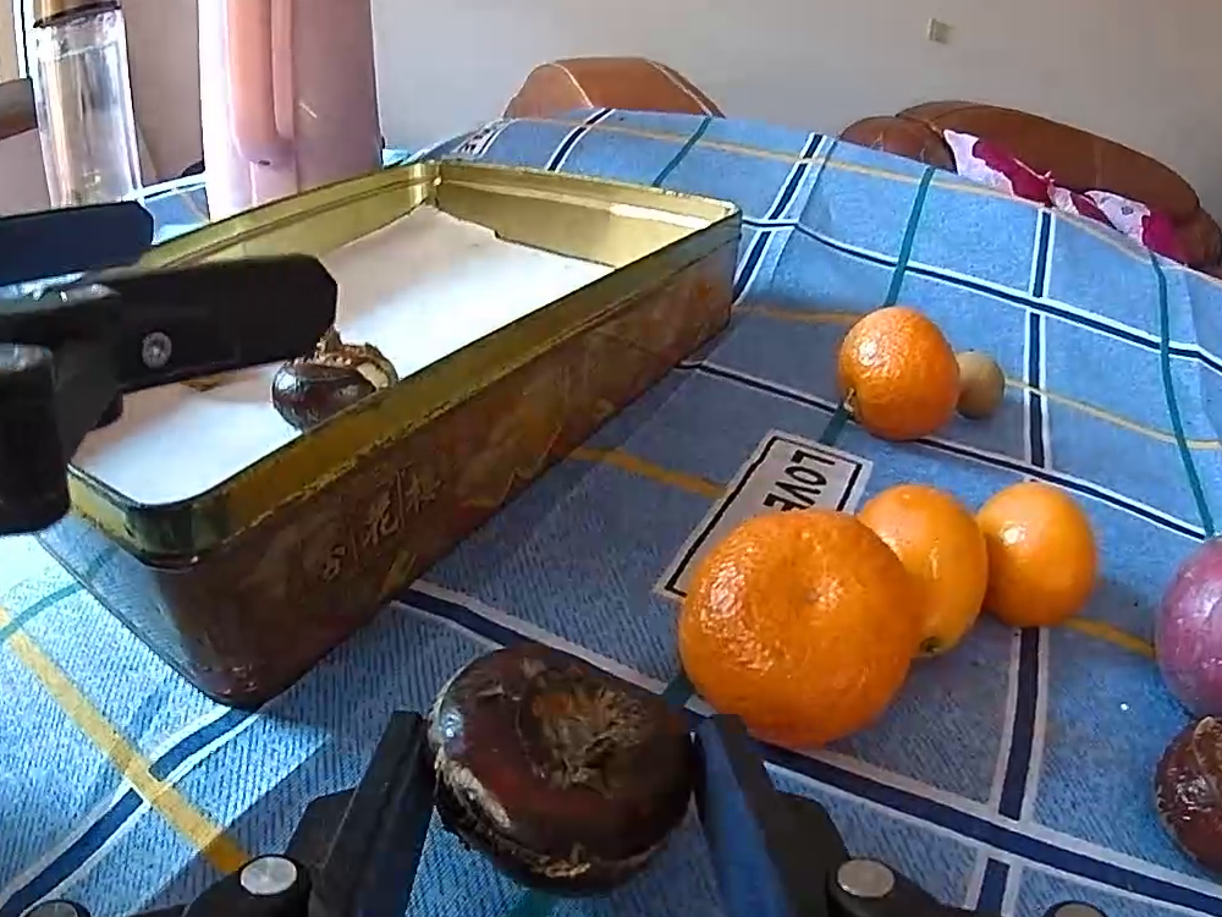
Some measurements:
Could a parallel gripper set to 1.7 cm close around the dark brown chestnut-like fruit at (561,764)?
no

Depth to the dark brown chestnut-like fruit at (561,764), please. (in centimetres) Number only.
10.2

